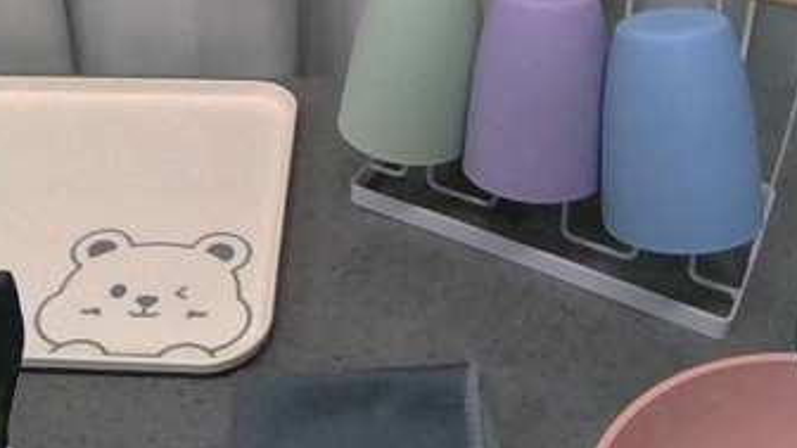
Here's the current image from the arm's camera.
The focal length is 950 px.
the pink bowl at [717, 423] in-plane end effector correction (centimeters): right by 14.4, down by 21.9
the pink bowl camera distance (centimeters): 35.5
